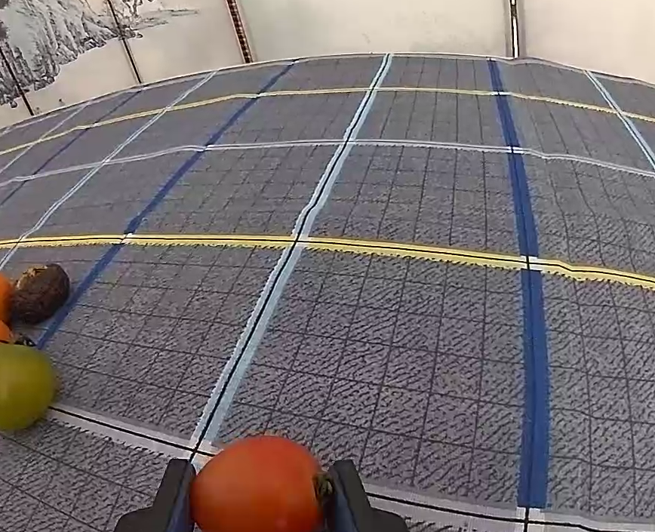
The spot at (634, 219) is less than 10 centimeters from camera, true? no
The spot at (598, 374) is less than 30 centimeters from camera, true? yes
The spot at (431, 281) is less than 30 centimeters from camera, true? yes
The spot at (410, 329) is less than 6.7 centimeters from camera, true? no
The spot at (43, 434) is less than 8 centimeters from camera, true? no
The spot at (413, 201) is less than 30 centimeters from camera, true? yes
